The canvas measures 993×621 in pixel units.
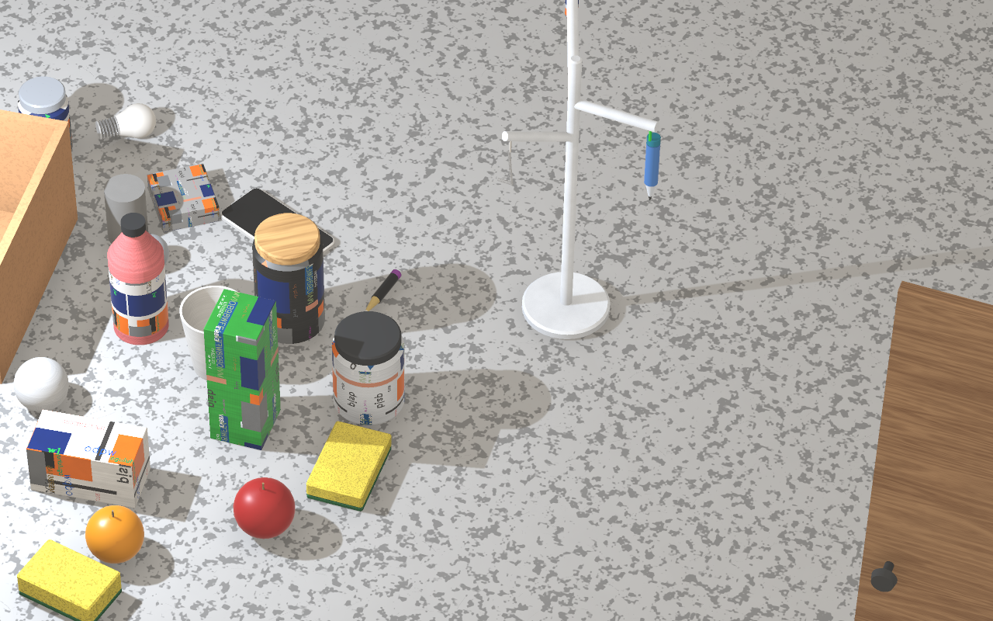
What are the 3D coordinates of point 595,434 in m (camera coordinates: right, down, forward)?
(0.120, 0.151, 4.434)

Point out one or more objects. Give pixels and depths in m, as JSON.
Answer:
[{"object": "jar", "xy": [368, 368], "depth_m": 4.364}, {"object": "box", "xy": [242, 369], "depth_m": 4.313}]

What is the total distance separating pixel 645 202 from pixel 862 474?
0.529 meters

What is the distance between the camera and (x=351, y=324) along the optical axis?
14.406 ft

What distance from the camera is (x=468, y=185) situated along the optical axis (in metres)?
4.737

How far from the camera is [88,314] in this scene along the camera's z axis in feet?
14.973

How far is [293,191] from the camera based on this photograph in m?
4.724

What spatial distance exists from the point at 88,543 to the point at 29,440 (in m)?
0.152

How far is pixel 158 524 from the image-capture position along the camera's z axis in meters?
4.324

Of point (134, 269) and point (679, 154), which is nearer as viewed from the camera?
point (134, 269)

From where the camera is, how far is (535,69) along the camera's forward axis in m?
4.896

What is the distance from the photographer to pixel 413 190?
472.9 cm

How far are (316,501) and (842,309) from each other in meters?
0.730

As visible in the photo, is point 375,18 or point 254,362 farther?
point 375,18

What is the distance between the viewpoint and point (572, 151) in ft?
14.363

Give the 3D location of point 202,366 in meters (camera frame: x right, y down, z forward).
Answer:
(-0.360, 0.069, 4.467)

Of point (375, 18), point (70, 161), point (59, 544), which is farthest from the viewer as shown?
point (375, 18)

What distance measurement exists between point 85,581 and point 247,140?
801mm
